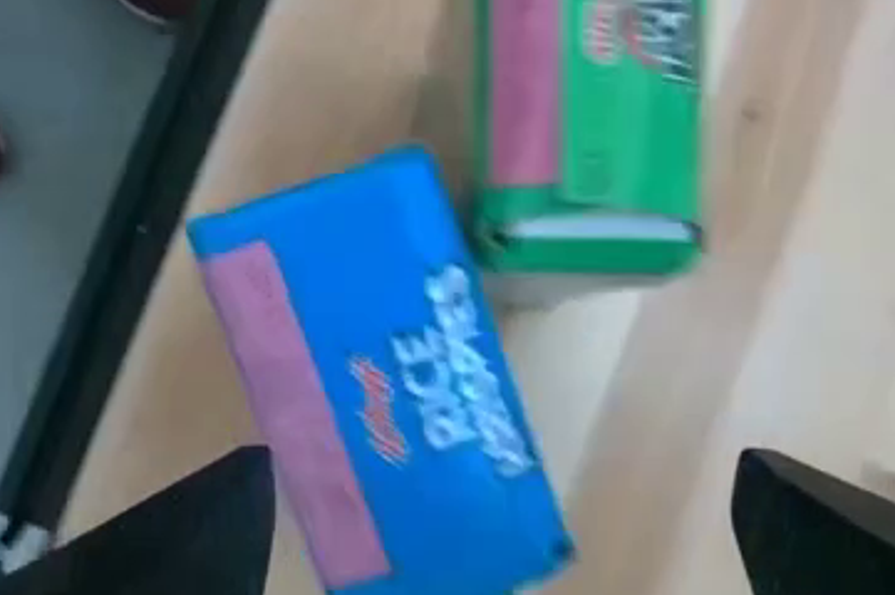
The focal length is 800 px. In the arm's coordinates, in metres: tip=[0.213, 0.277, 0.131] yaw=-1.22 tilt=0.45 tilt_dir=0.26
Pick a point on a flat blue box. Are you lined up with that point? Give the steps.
Flat blue box: pixel (375, 430)
Spot straight below the gripper: (493, 472)
Offset right in the image ≈ -0.018 m
Offset up in the image ≈ 0.007 m
Image right, in the arm's axes = (cos(yaw), sin(yaw)) = (cos(-1.22), sin(-1.22)) = (0.344, -0.939)
Image up, in the arm's axes = (-sin(yaw), cos(yaw)) = (0.939, 0.344)
Move = offset right × image right + offset up × image up = -0.018 × (0.344, -0.939) + 0.007 × (0.939, 0.344) = (0.000, 0.019) m
New position = tip + move = (0.213, 0.277) + (0.000, 0.019) = (0.213, 0.296) m
Distance to move = √(0.000² + 0.019²) = 0.019 m
Lined up (within 0.02 m)? 0.019 < 0.02, so yes
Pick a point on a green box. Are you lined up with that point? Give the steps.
Green box: pixel (591, 73)
Spot straight below the gripper: (493, 472)
Offset right in the image ≈ 0.015 m
Offset up in the image ≈ 0.062 m
Image right, in the arm's axes = (cos(yaw), sin(yaw)) = (cos(-1.22), sin(-1.22)) = (0.344, -0.939)
Image up, in the arm's axes = (-sin(yaw), cos(yaw)) = (0.939, 0.344)
Move = offset right × image right + offset up × image up = 0.015 × (0.344, -0.939) + 0.062 × (0.939, 0.344) = (0.063, 0.007) m
New position = tip + move = (0.213, 0.277) + (0.063, 0.007) = (0.276, 0.284) m
Distance to move = √(0.063² + 0.007²) = 0.063 m
Lined up (within 0.02 m)? 0.063 ≥ 0.02, so no
